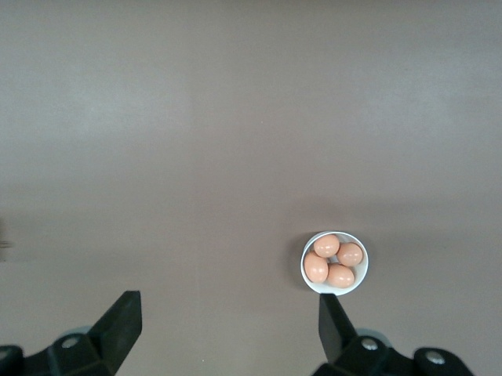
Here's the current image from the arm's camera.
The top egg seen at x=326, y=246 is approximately 0.045 meters in width.
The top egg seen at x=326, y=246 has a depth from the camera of 0.519 meters.
